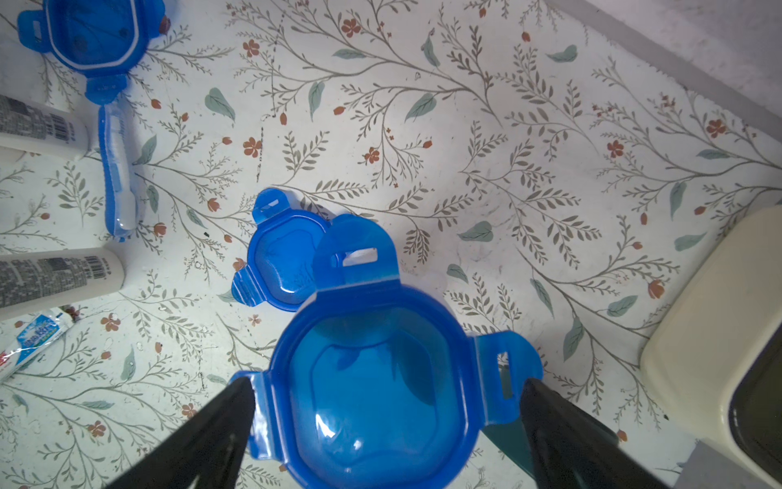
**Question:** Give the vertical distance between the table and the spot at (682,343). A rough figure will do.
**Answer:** Approx. 4 cm.

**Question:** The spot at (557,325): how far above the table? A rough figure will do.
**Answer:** Approx. 0 cm.

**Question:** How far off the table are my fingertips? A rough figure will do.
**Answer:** Approx. 16 cm.

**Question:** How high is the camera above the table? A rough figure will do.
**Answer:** Approx. 25 cm.

